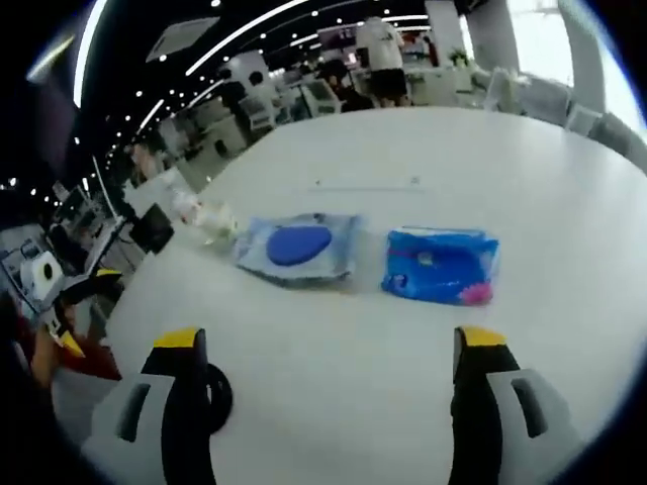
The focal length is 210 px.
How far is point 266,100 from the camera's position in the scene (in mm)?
2317

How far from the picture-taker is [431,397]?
5.38 inches

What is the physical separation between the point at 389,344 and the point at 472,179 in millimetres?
320

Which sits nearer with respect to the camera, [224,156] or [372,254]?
[372,254]

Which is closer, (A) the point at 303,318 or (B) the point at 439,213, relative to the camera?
(A) the point at 303,318

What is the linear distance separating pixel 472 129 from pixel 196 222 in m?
0.717

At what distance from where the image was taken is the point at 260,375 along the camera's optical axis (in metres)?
0.196

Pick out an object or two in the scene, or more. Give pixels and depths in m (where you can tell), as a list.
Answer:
- blue wipes pack [440, 265]: 0.214 m
- clear pack [297, 246]
- cable [217, 394]

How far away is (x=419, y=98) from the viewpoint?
2173mm

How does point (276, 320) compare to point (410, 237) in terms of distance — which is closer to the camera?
point (410, 237)

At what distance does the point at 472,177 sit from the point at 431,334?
0.300 metres

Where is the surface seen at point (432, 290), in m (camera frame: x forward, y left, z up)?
(0.205, -0.111, -0.055)

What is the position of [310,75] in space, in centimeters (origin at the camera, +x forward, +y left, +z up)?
(262.0, 26.4, 253.8)

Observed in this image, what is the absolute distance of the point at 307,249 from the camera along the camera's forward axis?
28.9cm

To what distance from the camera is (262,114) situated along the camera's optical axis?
240.7 centimetres

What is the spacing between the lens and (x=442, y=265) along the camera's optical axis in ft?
0.697

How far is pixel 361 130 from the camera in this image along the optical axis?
60.7 cm

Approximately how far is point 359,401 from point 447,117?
2.543ft
